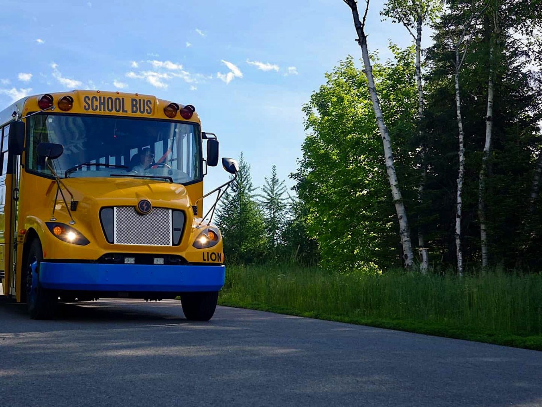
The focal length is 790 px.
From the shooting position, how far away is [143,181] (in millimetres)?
11898

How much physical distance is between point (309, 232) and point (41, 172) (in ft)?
133

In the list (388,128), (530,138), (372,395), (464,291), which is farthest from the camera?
(388,128)

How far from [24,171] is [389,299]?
6.94m

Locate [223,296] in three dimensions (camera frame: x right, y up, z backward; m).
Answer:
(-1.16, -2.26, -19.16)

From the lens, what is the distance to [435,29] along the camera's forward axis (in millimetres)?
35405

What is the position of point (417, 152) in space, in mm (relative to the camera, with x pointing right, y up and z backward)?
(6790, 2358, -36607)

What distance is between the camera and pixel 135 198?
11.2 metres

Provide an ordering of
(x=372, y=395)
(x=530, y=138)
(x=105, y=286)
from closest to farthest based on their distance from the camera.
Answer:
(x=372, y=395) → (x=105, y=286) → (x=530, y=138)

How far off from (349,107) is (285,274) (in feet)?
109

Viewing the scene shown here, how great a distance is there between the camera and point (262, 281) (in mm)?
18456

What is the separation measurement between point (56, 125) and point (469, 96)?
26.3 metres

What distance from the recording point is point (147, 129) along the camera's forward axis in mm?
12538

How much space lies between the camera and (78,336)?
30.5 ft

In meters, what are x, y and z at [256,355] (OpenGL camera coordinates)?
(-0.14, -1.52, -7.85)

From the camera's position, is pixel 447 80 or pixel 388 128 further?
pixel 388 128

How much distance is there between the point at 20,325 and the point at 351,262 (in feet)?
118

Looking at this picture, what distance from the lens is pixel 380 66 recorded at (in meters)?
50.5

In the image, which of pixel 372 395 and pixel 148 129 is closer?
pixel 372 395

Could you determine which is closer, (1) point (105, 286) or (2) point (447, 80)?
(1) point (105, 286)

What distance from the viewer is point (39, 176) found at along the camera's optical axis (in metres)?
12.0

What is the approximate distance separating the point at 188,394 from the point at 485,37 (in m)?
30.3

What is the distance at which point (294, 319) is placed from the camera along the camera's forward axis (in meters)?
13.2
